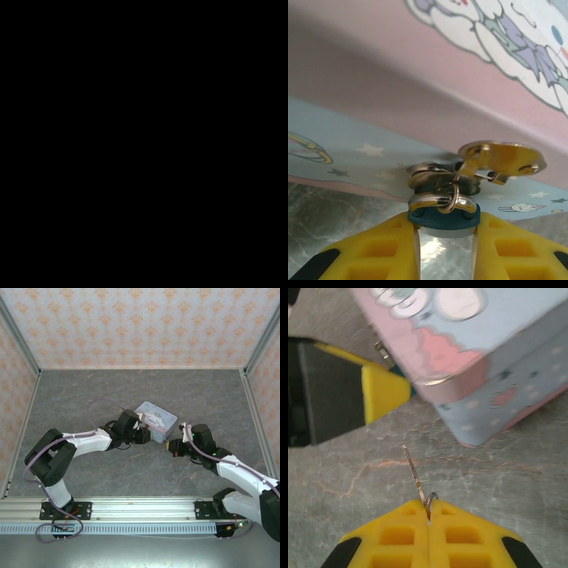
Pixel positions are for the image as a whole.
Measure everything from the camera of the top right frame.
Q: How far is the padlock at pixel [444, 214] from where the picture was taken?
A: About 7.8 cm.
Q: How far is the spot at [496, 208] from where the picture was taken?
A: About 10.7 cm.
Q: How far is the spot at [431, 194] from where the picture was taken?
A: About 7.1 cm.
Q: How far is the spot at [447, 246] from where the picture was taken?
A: About 15.4 cm.
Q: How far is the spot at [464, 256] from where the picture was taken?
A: About 15.9 cm.
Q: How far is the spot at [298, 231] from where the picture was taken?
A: About 11.6 cm.
